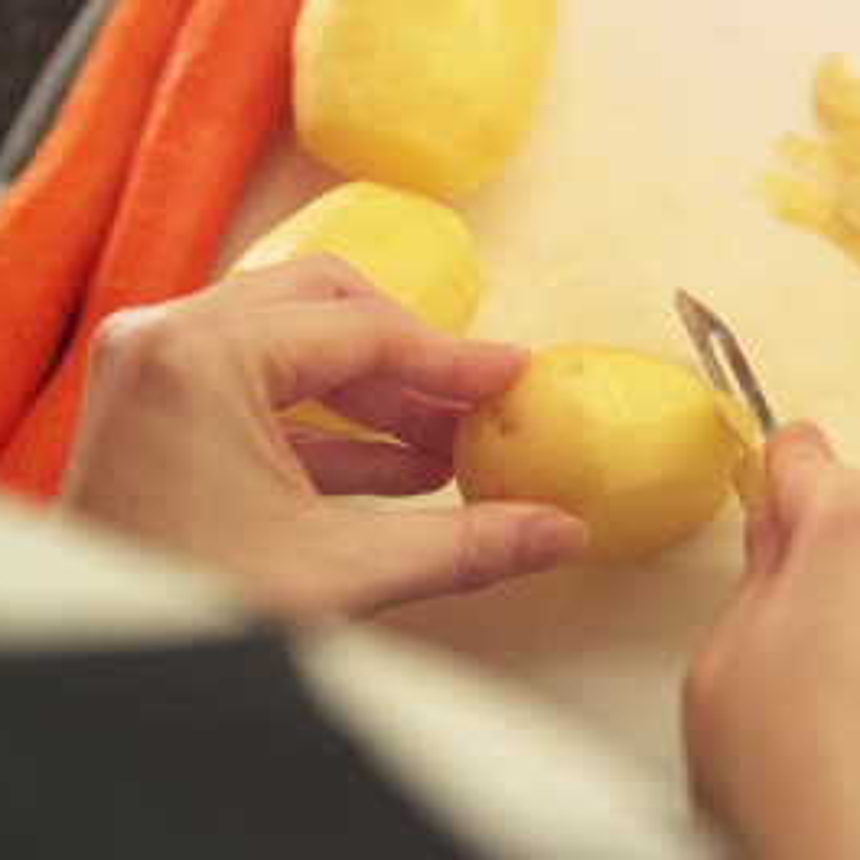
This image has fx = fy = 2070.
A string stretched from the yellow potato at (604,447) to the potato peeler at (734,395) would measure 0.050 m.
In the real scene, the spot at pixel (382,105) and the spot at pixel (614,285) are separated by 0.081 m, point to point.
The spot at pixel (594,607) and the spot at pixel (503,438) sit about 0.058 m from each other.
The camera is separated from the potato peeler at (734,395) by 0.522 m.
The depth of the yellow potato at (604,447) is 0.487 m.
